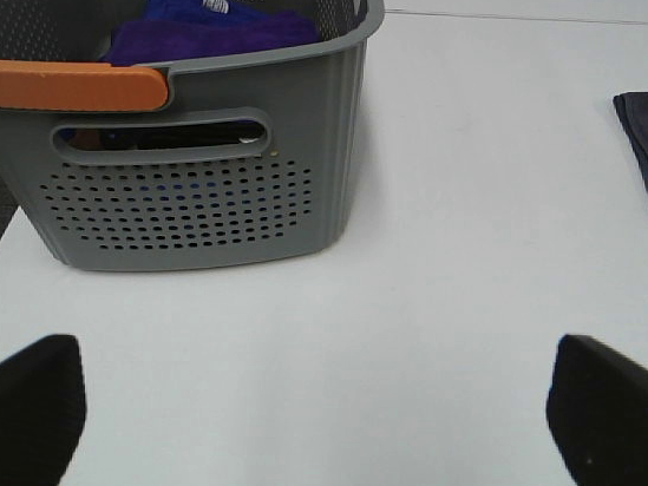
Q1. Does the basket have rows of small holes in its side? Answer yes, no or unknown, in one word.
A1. Yes

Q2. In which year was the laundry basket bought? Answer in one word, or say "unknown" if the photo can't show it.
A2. Unknown

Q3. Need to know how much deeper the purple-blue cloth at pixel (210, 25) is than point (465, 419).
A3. Roughly 15.1 centimeters.

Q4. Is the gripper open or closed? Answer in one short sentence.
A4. The gripper is open.

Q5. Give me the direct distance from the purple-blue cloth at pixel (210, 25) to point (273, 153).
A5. Looks like 24.1 centimeters.

